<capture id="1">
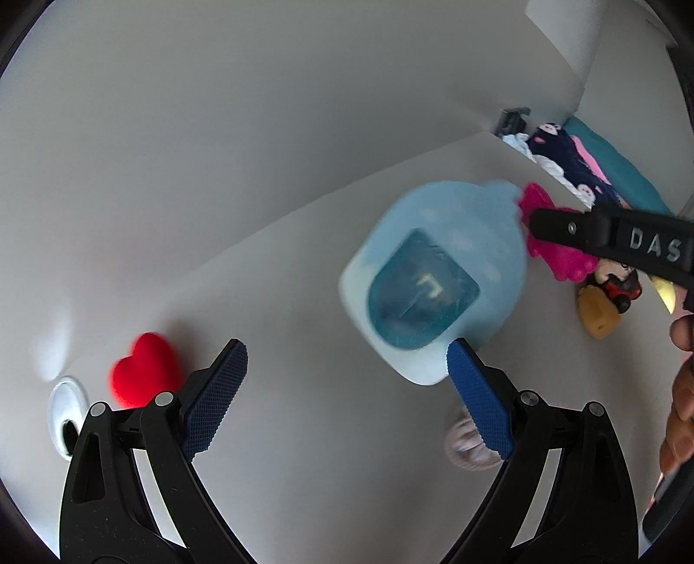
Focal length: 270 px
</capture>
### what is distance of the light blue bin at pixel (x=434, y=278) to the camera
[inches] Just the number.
4.5

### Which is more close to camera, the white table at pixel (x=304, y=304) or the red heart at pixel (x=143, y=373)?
red heart

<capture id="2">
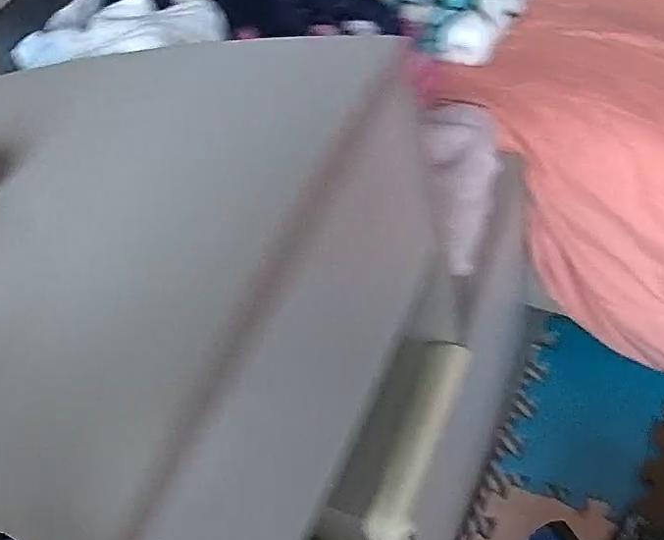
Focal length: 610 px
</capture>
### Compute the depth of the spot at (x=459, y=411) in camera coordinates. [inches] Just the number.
24.5

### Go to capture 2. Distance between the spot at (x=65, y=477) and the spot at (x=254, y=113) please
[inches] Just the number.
8.2

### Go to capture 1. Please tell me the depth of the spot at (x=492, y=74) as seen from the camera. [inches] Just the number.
8.9

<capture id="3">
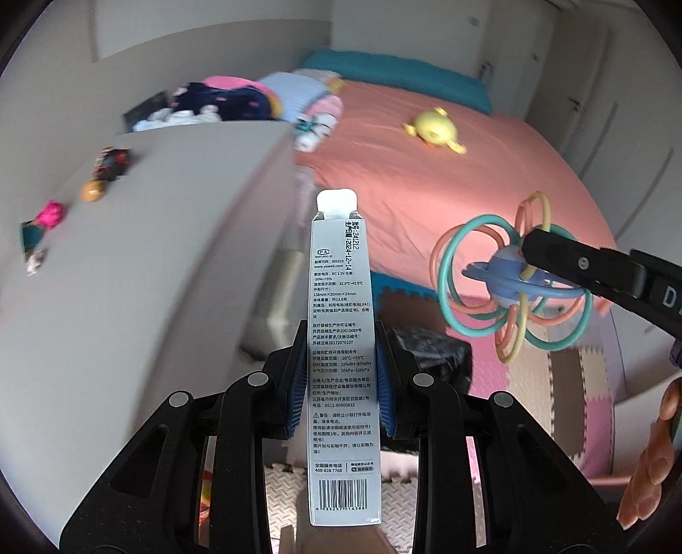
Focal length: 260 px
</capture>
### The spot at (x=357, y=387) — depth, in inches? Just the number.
3.8

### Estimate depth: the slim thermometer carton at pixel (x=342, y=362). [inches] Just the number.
3.9

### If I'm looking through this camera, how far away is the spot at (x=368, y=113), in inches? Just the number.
42.2

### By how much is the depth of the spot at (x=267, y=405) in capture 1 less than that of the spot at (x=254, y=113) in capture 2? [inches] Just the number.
7.8

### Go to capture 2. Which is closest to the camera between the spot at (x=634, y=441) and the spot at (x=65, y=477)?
spot at (x=65, y=477)

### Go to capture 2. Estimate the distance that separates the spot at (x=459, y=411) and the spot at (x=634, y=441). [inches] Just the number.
17.1

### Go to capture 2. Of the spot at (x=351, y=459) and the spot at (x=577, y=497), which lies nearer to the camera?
spot at (x=351, y=459)

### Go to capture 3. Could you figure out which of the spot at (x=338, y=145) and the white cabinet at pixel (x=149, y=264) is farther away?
spot at (x=338, y=145)

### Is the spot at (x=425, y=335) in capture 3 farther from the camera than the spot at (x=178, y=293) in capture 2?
Yes

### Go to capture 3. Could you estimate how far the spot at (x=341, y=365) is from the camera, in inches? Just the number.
3.9

